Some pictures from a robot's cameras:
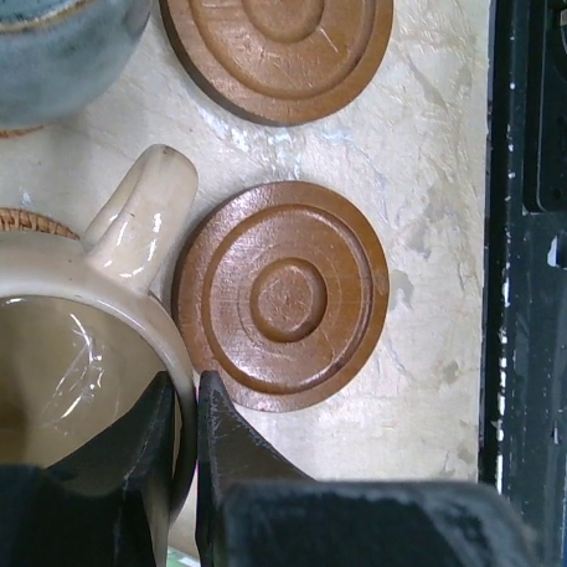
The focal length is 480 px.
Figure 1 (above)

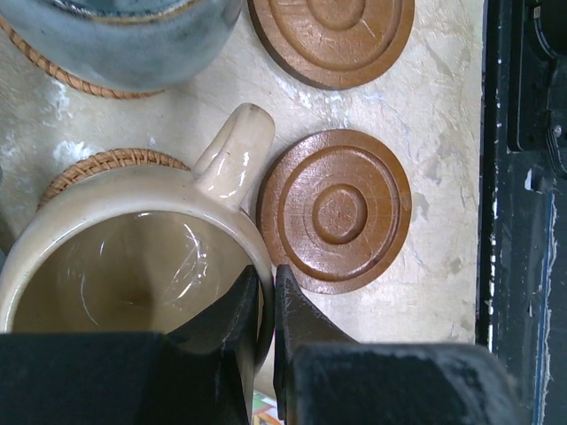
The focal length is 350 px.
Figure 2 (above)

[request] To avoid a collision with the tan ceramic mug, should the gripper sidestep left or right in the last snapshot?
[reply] right
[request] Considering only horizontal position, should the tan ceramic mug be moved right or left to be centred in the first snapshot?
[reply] right
